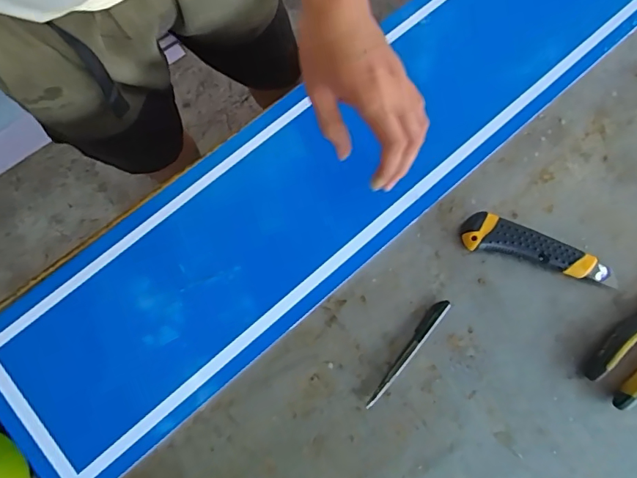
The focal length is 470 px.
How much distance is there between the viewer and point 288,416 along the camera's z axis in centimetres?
45.9

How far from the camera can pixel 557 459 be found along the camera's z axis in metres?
0.45

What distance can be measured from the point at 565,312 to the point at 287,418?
306 mm

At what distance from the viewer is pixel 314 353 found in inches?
18.56

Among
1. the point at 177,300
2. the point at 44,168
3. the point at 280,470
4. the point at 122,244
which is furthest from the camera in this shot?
the point at 44,168

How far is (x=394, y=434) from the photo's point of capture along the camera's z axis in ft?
1.49

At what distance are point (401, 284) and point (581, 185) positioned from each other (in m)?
0.23

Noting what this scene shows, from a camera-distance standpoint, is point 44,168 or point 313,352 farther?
point 44,168

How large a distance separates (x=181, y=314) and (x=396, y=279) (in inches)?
17.61

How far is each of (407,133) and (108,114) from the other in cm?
40.0

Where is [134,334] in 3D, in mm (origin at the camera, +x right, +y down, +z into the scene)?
(-299, 156, 766)

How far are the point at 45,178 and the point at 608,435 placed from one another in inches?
54.48

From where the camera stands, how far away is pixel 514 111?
52.4 cm

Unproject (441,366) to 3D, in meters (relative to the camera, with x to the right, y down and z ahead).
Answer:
(0.125, 0.129, 0.468)

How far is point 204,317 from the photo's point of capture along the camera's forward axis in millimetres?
801

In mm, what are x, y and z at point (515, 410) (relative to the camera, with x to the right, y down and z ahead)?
(195, 170, 456)

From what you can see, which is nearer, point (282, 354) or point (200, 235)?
point (282, 354)

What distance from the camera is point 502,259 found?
494mm

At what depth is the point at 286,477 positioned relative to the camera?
44.3 centimetres

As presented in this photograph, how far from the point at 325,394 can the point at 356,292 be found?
10.6cm

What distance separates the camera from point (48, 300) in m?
0.48

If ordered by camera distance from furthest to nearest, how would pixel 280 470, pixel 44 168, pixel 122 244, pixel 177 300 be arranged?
pixel 44 168, pixel 177 300, pixel 122 244, pixel 280 470

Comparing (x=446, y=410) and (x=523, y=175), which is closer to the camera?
(x=446, y=410)
